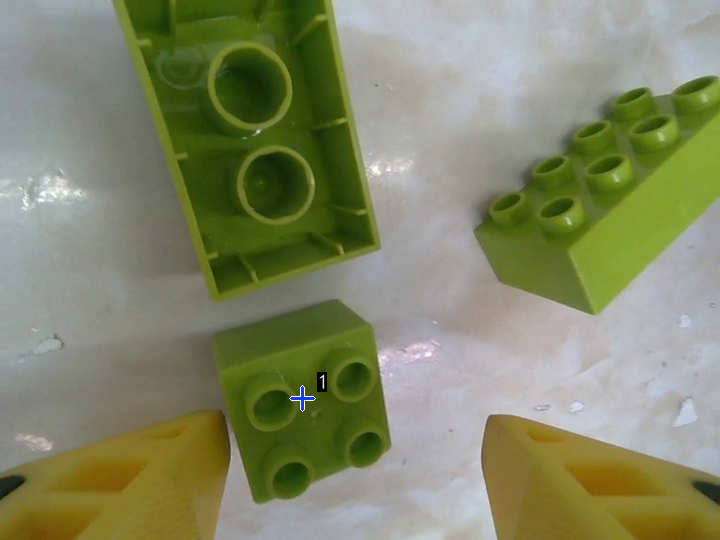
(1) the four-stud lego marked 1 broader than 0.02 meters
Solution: yes
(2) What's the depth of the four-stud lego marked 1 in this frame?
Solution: approximately 0.087 meters
